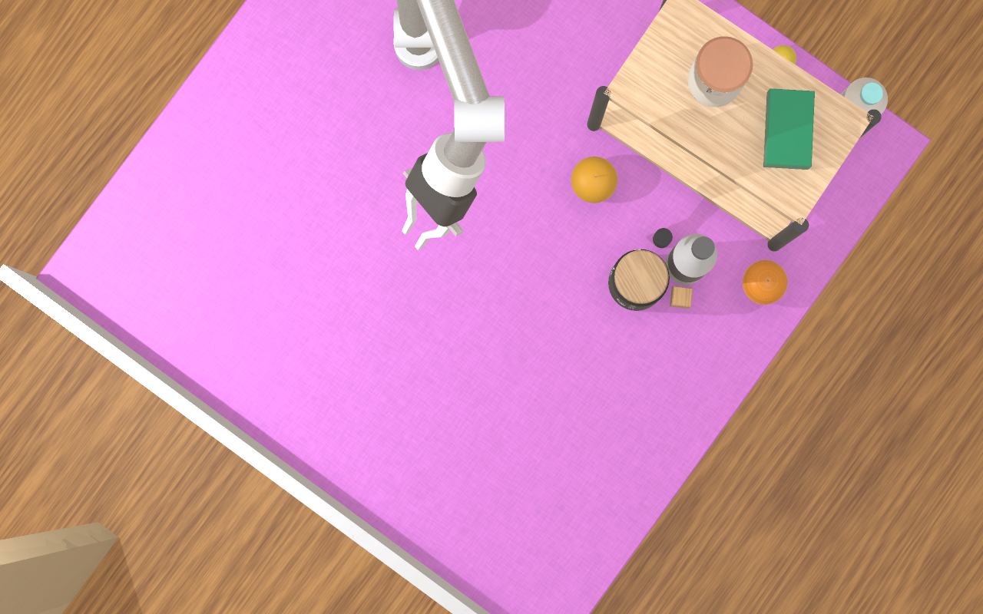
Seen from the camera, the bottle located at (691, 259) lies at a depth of 8 feet.
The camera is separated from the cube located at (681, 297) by 9 feet.
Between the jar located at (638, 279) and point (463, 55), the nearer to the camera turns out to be point (463, 55).
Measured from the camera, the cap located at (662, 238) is 9 feet away.
